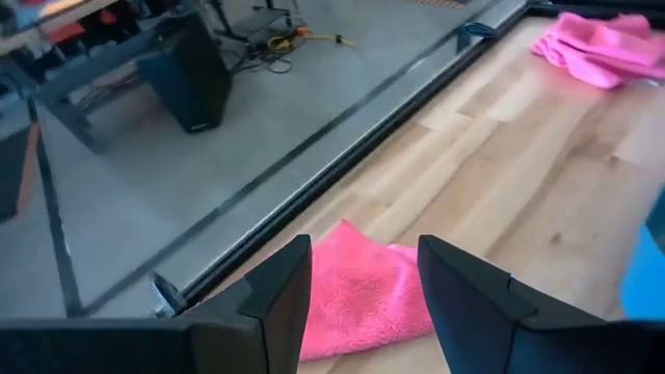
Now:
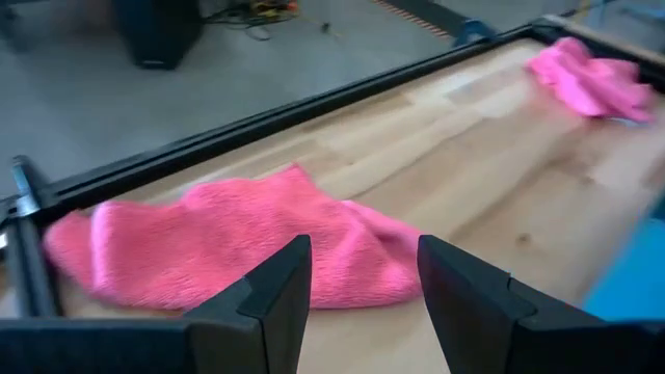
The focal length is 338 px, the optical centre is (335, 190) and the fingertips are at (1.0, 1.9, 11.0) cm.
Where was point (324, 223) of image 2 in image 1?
[378, 271]
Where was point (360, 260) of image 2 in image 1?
[412, 297]
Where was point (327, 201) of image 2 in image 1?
[376, 249]
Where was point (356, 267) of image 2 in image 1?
[410, 303]
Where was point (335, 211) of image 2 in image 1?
[384, 258]
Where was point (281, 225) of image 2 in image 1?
[344, 282]
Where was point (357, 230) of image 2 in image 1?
[406, 271]
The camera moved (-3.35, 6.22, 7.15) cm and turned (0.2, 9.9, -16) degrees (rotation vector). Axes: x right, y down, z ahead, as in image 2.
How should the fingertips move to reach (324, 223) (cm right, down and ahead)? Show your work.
Match in image 1: (378, 271)
Lens distortion: small
Without the rotation = (378, 271) rotated by (-0.2, -9.9, 16) degrees = (296, 273)
Disparity in y = 273 - 223 = 50 px
Pixels from centre = 273 - 190 = 83 px
Depth = (focal length · move down - pixels from centre · move ahead) / disparity = (338 · 6.22 - 83 · 7.15) / 50 = (2102.36 - 593.45) / 50 = 1508.91 / 50 = 30.2 cm
Right of the camera = (x - centre x) · depth / focal length = (324 - 335) · 30.2 / 338 = -1.0 cm
Down from the camera = (y - centre y) · depth / focal length = (223 - 190) · 30.2 / 338 = 2.9 cm
Offset = (right, down, depth) - fingertips = (-1.0, 2.9, 30.2) - (1.0, 1.9, 11.0) = (-2.0, 1.0, 19.2) cm
Between the fingers? no
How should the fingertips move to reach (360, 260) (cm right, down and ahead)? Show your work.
Match in image 1: (412, 297)
Lens distortion: small
Without the rotation = (412, 297) rotated by (-0.2, -9.9, 16) degrees = (321, 305)
Disparity in y = 305 - 260 = 45 px
Pixels from centre = 305 - 190 = 115 px
Depth = (focal length · move down - pixels from centre · move ahead) / disparity = (338 · 6.22 - 115 · 7.15) / 45 = (2102.36 - 822.25) / 45 = 1280.11 / 45 = 28.4 cm
Right of the camera = (x - centre x) · depth / focal length = (360 - 335) · 28.4 / 338 = 2.1 cm
Down from the camera = (y - centre y) · depth / focal length = (260 - 190) · 28.4 / 338 = 5.9 cm
Offset = (right, down, depth) - fingertips = (2.1, 5.9, 28.4) - (1.0, 1.9, 11.0) = (1.1, 4.0, 17.4) cm
Between the fingers? no
